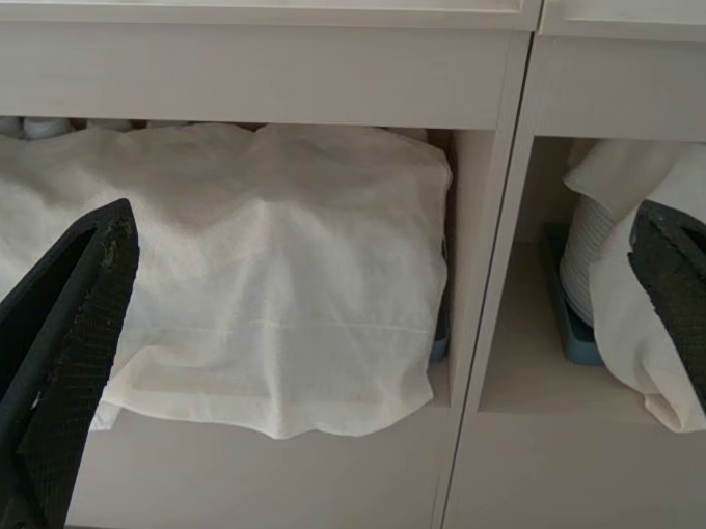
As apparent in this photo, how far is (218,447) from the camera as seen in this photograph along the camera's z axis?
91.8 centimetres

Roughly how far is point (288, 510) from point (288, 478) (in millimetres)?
91

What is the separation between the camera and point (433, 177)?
2.788 feet

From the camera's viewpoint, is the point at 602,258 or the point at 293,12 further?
the point at 602,258

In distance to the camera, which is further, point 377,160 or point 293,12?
point 377,160

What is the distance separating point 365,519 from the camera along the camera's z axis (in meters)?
1.022

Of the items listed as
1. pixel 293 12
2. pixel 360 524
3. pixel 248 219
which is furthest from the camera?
pixel 360 524

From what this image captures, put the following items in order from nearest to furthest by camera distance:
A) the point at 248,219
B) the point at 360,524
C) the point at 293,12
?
the point at 293,12
the point at 248,219
the point at 360,524

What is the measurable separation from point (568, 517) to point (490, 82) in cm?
69.6

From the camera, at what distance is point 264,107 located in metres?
0.579

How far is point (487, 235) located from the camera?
2.198ft

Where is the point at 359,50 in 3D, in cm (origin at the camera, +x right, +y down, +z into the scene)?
(0.5, -17.3, 54.0)

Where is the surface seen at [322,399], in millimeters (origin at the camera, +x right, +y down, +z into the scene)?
(-40, 168, 847)

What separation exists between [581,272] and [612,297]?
77 millimetres

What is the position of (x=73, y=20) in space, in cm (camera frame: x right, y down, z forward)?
(-22.7, -19.8, 53.2)

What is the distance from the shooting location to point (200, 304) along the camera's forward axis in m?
0.838

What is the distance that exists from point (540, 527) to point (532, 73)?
2.364ft

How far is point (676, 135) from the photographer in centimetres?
57.8

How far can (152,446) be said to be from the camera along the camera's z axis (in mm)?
928

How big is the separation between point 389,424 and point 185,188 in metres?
0.389

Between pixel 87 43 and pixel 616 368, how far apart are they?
701 millimetres

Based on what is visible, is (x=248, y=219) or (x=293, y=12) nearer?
(x=293, y=12)

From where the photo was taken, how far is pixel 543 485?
3.064 ft
